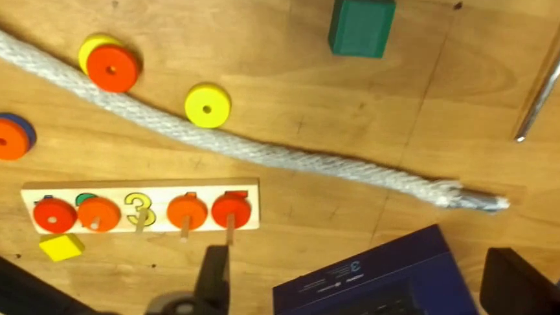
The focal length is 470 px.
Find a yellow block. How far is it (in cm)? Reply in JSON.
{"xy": [61, 248], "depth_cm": 47.6}
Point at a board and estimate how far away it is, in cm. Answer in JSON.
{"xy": [156, 191], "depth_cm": 43.4}
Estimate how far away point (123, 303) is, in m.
0.550
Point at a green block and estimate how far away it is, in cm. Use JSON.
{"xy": [362, 23], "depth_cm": 33.0}
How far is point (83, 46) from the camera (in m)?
0.351
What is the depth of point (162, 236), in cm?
48.4
